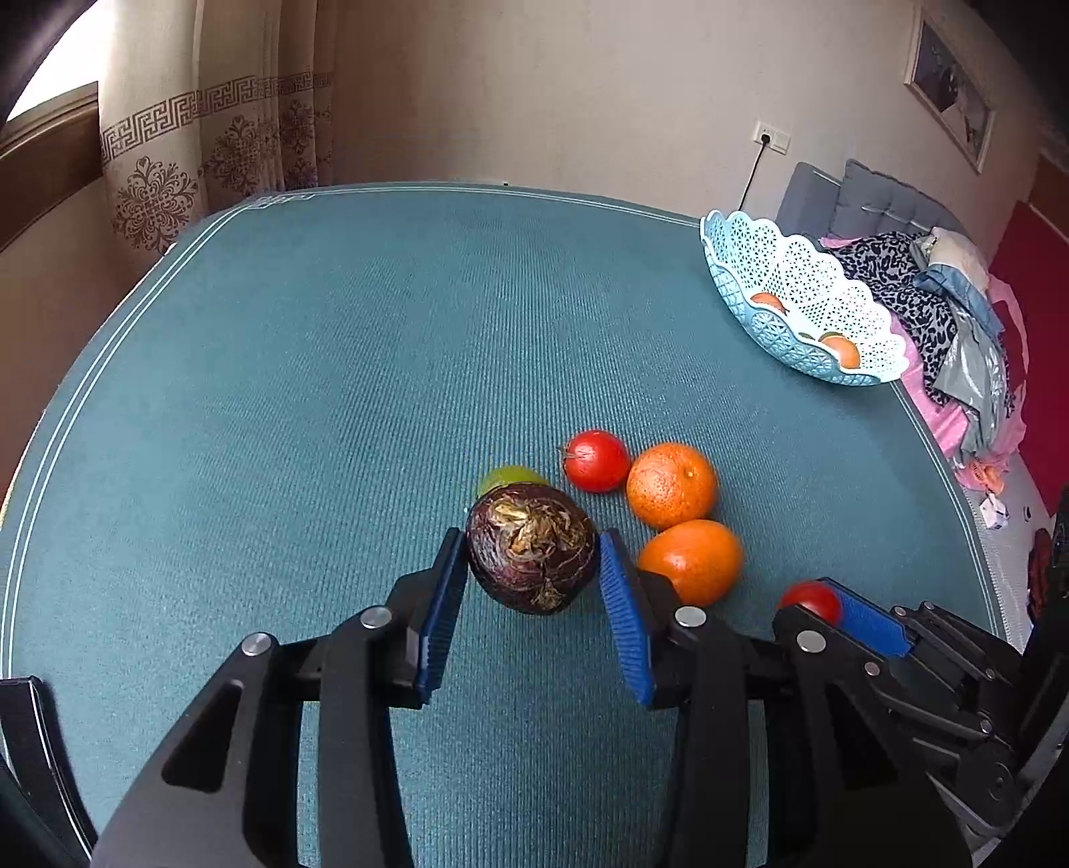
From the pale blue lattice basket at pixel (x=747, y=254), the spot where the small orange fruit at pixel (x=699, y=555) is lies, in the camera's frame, 0.156 metres to the left, 0.225 metres down and 0.203 metres back.
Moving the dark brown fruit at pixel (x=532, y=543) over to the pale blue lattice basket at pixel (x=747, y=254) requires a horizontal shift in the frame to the right.
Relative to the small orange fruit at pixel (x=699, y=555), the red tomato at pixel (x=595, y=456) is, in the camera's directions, 0.034 metres to the left, 0.035 metres up and 0.035 metres forward.
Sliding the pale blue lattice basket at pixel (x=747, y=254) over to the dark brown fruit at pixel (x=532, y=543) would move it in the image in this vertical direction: down.
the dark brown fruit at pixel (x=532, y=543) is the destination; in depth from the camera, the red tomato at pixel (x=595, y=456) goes closer
